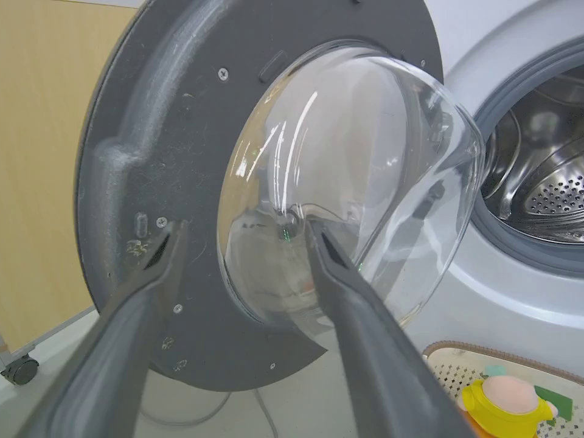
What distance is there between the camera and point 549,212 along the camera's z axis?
78.3 cm

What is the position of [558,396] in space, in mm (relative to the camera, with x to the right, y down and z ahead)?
(424, 283, 508)

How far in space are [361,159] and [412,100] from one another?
0.235 ft

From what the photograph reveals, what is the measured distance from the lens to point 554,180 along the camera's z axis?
0.75 metres

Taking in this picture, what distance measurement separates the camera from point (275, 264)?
243 mm

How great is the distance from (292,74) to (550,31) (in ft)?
1.26

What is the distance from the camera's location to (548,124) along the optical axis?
0.72 m

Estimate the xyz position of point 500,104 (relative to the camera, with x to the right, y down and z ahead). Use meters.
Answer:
(0.288, -0.159, 0.438)

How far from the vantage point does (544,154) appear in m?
0.74

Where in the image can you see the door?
(157, 152)

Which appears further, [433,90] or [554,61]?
[554,61]

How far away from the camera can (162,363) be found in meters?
0.23

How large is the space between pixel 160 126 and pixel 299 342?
0.965 feet

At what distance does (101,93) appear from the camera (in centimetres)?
16.8

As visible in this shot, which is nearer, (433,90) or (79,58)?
(433,90)

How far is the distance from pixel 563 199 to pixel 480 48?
1.796ft

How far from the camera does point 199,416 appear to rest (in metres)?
0.57

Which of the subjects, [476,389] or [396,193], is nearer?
[396,193]
